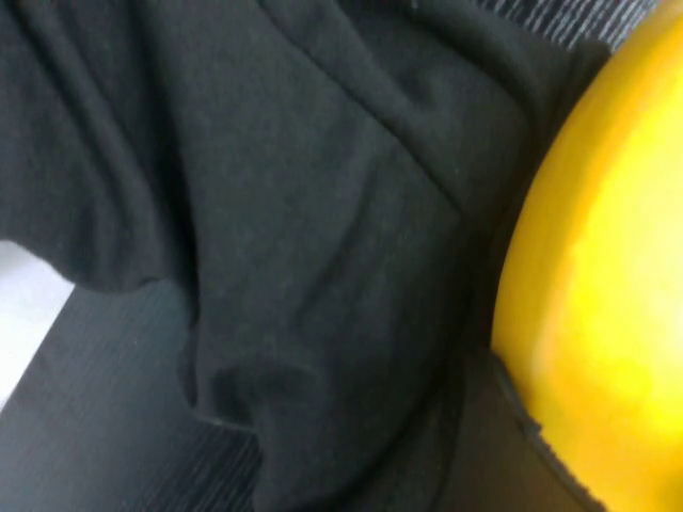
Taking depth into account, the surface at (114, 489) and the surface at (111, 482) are 0.4 centimeters apart.
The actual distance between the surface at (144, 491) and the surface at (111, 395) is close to 5.6 centimeters.
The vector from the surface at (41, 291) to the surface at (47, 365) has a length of 4.3 centimeters.
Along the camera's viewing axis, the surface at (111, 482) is 36.3 centimeters out.
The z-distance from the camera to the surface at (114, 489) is 36.2 centimeters.
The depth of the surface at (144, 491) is 35.7 centimeters.
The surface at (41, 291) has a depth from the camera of 37.2 centimeters.
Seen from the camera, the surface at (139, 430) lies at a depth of 35.9 centimeters.
